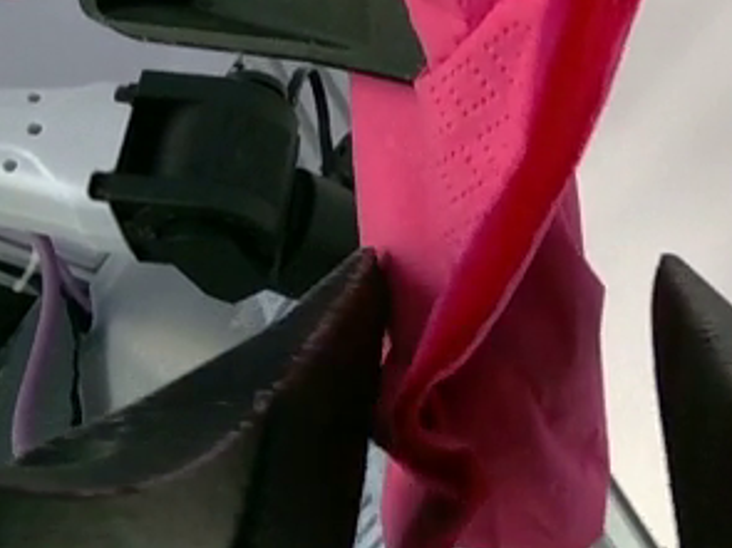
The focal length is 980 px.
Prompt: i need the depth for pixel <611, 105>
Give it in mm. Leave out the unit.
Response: 425

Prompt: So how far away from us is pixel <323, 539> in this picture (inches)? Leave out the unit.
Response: 4.4

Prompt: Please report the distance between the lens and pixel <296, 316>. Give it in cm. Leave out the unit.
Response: 12.0

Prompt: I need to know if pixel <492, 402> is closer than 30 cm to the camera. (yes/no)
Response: Yes.

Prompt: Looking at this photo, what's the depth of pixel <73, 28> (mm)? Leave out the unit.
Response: 713

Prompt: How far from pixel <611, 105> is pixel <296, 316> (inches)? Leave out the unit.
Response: 13.3

